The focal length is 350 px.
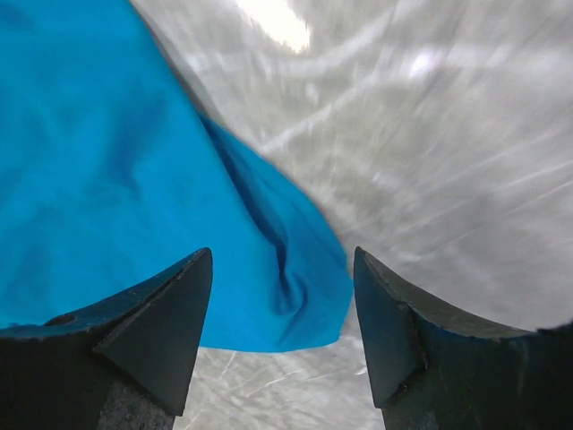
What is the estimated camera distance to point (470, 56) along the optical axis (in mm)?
170

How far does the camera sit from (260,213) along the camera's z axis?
0.206 meters

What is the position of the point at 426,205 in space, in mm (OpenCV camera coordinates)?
(73, -4, 194)

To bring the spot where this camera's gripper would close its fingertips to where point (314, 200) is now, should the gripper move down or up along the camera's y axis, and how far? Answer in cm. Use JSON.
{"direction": "up", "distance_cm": 2.6}

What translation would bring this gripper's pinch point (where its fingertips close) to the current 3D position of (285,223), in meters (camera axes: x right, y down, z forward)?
(0.000, -0.012, 0.057)

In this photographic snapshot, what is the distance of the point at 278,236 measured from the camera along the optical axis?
20.9 centimetres

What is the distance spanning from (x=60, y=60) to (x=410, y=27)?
0.183m

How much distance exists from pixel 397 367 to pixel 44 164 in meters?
0.207

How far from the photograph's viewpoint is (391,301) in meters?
0.089

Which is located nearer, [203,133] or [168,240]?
[203,133]

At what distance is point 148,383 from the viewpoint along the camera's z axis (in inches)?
3.37

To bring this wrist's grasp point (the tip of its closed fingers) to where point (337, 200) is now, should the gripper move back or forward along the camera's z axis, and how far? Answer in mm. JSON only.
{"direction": "forward", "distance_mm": 51}

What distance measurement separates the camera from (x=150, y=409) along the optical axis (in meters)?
0.088

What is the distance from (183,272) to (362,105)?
0.411ft

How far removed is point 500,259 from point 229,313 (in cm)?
16.6

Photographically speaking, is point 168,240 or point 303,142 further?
point 168,240

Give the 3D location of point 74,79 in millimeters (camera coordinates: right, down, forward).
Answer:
(-116, -71, 184)

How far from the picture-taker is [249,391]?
0.249 meters

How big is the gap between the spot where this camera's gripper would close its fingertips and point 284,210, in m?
0.059

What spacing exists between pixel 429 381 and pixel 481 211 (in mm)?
150

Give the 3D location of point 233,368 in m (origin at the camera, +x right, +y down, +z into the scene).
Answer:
(-0.042, 0.109, 0.245)

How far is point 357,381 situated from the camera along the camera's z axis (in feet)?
0.765

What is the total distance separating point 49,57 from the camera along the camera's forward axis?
188 mm

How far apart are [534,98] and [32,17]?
0.266 metres

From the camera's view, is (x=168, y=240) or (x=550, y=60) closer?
(x=550, y=60)
